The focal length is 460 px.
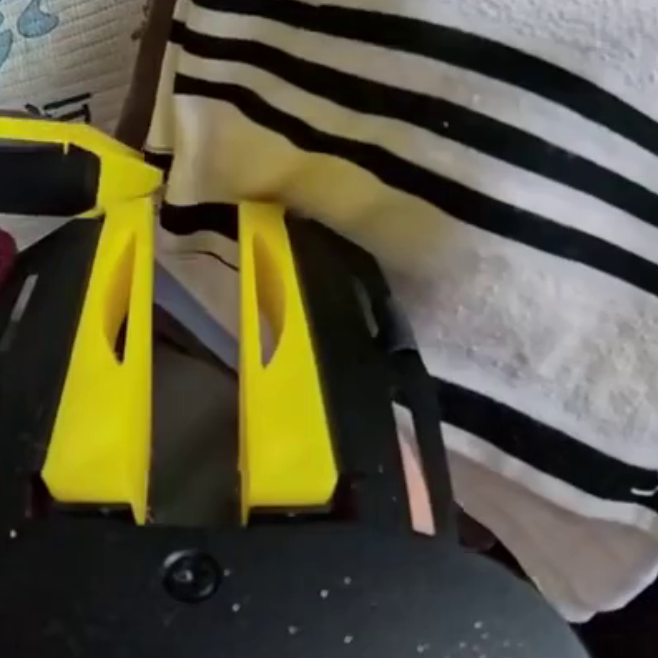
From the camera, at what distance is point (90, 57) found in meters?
0.30

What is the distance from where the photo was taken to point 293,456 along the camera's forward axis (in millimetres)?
70

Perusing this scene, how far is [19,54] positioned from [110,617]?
1.403ft

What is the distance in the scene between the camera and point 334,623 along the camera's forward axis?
5.1 centimetres

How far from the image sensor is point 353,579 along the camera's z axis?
5.5 centimetres

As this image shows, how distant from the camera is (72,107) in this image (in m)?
0.31

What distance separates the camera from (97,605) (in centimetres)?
4.5

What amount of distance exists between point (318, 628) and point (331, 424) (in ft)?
0.10

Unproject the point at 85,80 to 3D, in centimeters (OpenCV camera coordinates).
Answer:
(-19.5, -20.1, 30.6)

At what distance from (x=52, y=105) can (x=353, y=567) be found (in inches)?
15.71

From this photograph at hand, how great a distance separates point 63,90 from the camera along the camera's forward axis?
0.30m

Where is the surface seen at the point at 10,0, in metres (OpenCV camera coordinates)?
(-0.267, -0.279, 0.266)

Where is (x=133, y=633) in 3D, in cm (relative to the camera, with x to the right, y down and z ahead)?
(-1.9, 3.5, 4.4)

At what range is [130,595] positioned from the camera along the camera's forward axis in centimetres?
4.7

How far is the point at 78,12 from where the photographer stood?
28.4 centimetres

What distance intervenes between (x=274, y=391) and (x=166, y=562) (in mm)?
33
